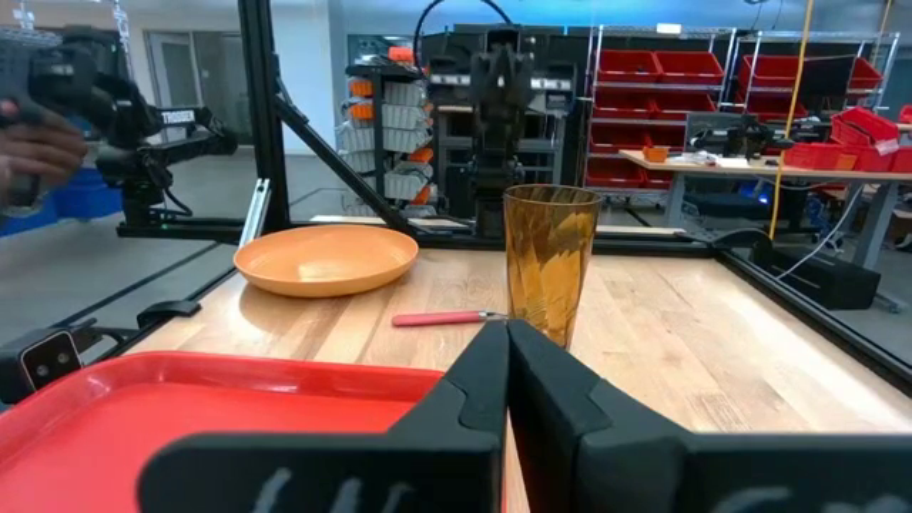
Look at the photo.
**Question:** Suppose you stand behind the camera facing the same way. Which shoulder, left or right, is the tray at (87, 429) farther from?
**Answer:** right

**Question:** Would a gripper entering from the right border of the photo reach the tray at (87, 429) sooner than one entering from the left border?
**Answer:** no

